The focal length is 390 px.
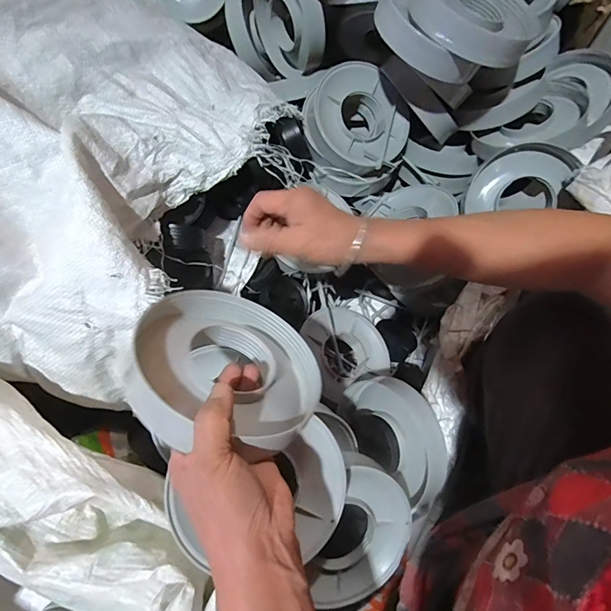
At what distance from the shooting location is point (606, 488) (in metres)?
0.214

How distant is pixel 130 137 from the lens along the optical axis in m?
0.446

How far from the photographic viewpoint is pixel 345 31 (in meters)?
0.652

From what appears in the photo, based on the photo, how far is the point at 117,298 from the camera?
367mm

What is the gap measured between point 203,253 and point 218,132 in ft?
0.500

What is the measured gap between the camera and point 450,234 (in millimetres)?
341

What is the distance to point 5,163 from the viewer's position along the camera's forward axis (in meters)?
0.383

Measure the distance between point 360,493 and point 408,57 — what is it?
512mm

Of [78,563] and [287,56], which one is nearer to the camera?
[78,563]

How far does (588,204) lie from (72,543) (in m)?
0.649

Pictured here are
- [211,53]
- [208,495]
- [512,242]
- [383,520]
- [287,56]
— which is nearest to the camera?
[208,495]

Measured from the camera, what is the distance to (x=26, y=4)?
427mm

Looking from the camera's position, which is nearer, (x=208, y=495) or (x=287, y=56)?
(x=208, y=495)

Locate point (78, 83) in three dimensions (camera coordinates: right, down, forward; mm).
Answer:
(-266, -261, 460)

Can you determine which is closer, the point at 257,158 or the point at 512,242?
the point at 512,242

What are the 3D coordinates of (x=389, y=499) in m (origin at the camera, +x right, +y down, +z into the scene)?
(0.091, 0.208, 0.421)

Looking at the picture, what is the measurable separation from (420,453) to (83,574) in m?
0.353

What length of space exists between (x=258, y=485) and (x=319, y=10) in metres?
0.641

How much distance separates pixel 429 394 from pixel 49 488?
16.82 inches

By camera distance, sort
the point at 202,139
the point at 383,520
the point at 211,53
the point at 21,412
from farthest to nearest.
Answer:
the point at 211,53, the point at 202,139, the point at 383,520, the point at 21,412

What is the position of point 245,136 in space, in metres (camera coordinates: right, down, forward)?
(-0.078, -0.220, 0.512)

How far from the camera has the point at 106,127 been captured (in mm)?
436

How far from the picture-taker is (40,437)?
0.350 metres
